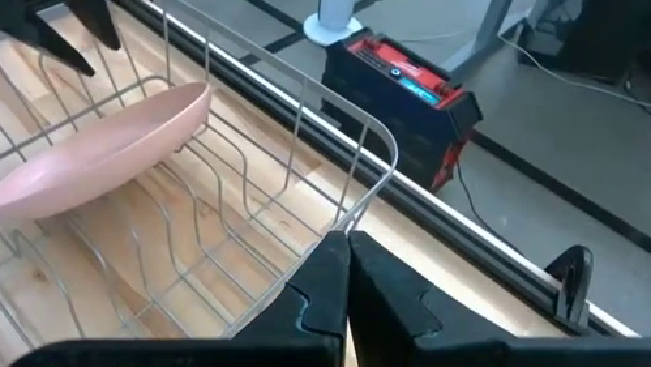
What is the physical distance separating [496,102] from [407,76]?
764mm

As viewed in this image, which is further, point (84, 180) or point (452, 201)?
point (452, 201)

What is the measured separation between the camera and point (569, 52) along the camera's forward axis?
1.936 metres

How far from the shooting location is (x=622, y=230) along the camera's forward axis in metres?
1.488

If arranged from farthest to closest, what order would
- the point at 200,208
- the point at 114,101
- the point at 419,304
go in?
the point at 114,101, the point at 200,208, the point at 419,304

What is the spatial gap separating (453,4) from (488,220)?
1399 millimetres

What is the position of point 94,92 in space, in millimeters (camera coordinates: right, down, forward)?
(-278, -110, 502)

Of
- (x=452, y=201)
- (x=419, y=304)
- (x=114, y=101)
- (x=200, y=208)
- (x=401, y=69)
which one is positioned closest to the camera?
(x=419, y=304)

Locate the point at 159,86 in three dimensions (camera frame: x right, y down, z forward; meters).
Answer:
(-0.204, -0.119, 0.516)

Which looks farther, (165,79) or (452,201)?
(452,201)

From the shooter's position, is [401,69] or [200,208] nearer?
[200,208]

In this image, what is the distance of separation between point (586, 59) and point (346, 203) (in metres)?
1.993

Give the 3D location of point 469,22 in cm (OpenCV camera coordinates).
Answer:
(74.8, -83.9, 220.7)

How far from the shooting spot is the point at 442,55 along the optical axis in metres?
2.006

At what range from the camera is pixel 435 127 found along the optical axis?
124.9 cm

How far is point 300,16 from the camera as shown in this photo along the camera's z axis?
2.144m

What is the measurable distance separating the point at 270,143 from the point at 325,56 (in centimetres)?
157.2

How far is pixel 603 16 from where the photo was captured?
178.0 centimetres

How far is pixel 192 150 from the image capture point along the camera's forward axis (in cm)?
45.2

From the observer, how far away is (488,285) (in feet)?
1.267

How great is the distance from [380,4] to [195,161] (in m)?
2.083

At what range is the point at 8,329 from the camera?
0.326 m

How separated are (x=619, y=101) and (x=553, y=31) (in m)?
0.431
